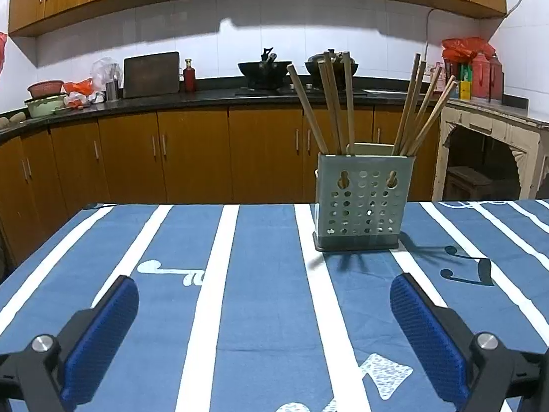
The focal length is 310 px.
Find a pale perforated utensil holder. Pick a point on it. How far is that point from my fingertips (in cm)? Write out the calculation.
Where the fingertips would meet: pixel (265, 273), depth ≈ 13.1 cm
Pale perforated utensil holder: pixel (362, 191), depth ≈ 39.4 cm
Forward = object depth - fingertip depth = 39.4 - 13.1 = 26.3 cm
Right of the fingertips ≈ 12.8 cm
Down from the fingertips ≈ -3.8 cm
Distance = √(forward² + right² + down²) = √(26.3² + 12.8² + (-3.8)²) = 29.5 cm
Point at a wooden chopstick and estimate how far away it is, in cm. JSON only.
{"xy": [304, 96], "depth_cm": 33.7}
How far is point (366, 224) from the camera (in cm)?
41.8
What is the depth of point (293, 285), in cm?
36.0
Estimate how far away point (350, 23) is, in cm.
182.1
